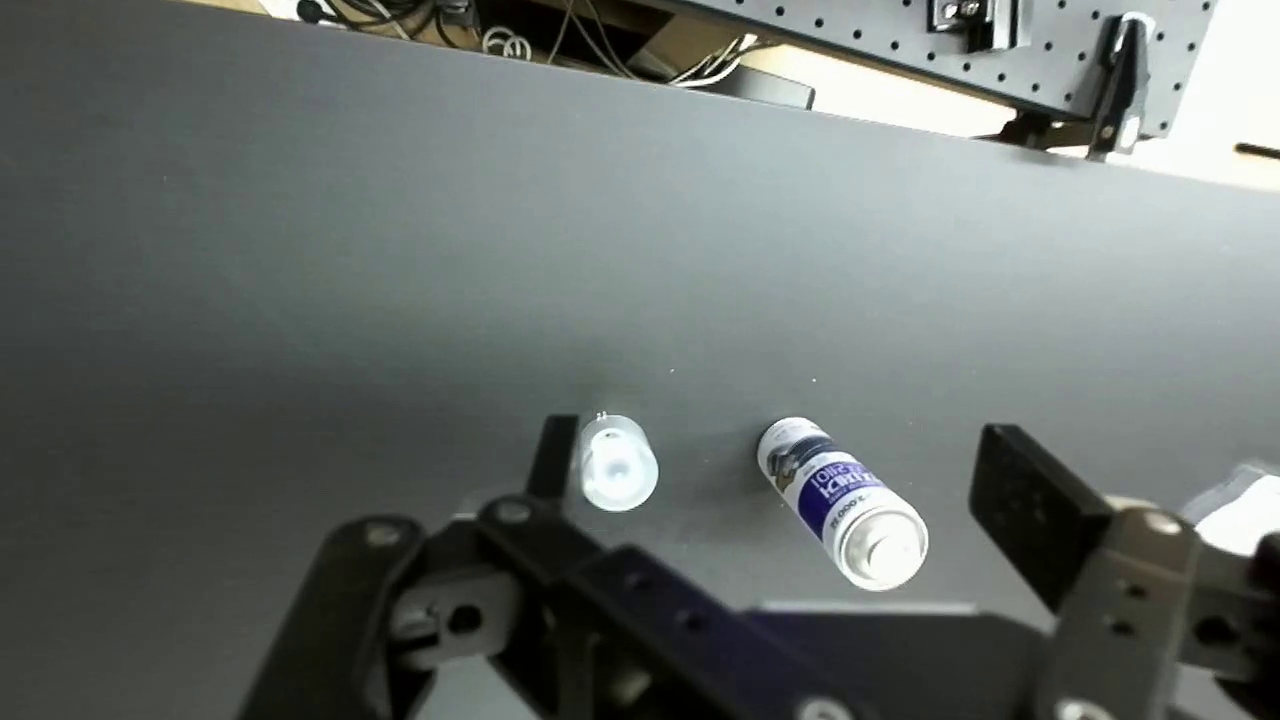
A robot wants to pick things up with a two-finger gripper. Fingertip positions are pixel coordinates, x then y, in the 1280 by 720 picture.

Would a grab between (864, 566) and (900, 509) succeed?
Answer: No

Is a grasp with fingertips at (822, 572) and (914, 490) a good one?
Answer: Yes

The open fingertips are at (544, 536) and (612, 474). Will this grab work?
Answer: No

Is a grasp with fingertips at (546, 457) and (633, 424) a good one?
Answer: No

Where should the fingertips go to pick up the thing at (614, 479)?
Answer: [[577, 479], [663, 448]]

